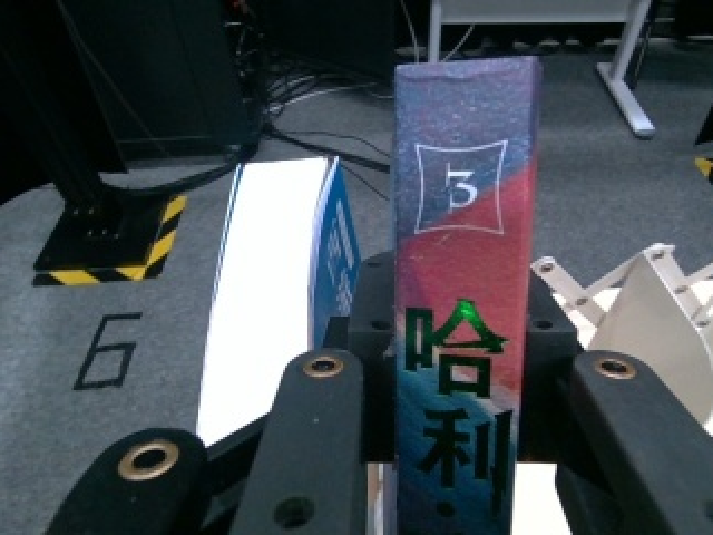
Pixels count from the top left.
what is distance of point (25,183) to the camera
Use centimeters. 140.2 centimeters
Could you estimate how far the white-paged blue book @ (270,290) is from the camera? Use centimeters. 18.4 centimeters
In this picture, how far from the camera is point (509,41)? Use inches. 83.1 inches
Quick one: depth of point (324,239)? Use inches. 8.2 inches
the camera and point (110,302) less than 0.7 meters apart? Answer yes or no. No
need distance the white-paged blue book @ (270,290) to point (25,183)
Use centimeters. 151.8 centimeters
